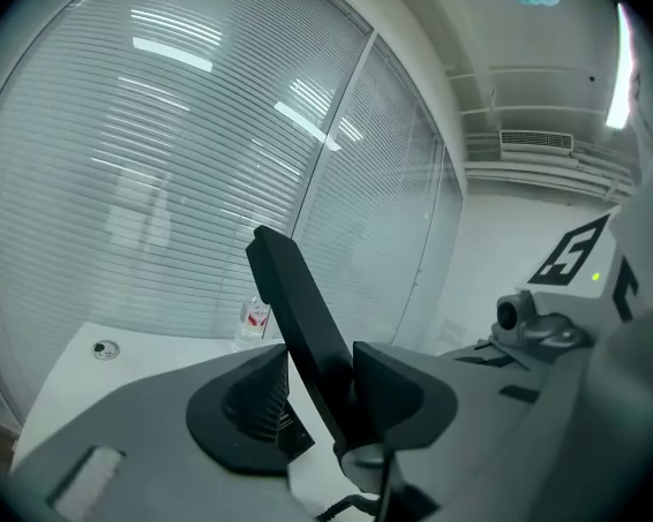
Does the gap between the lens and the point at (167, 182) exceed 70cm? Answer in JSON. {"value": false}
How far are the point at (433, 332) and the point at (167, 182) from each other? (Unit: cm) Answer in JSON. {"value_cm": 255.8}
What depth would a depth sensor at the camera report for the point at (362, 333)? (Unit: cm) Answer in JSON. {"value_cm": 94.9}
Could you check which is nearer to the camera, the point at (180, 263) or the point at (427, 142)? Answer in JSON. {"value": "point at (180, 263)"}
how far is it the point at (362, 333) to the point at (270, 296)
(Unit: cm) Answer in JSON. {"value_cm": 97.1}
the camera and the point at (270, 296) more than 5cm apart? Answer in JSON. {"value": true}
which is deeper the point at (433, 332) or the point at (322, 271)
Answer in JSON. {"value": "point at (433, 332)"}
